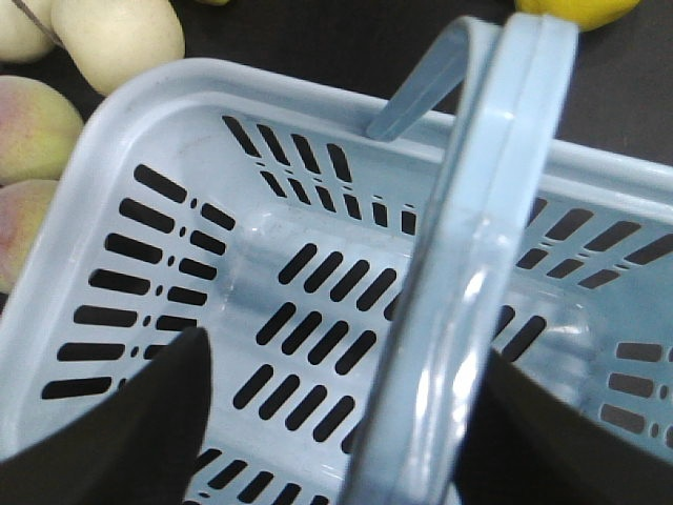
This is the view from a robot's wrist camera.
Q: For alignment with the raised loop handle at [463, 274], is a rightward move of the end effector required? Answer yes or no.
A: Yes
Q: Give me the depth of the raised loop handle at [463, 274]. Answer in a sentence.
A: It's 84 mm away.
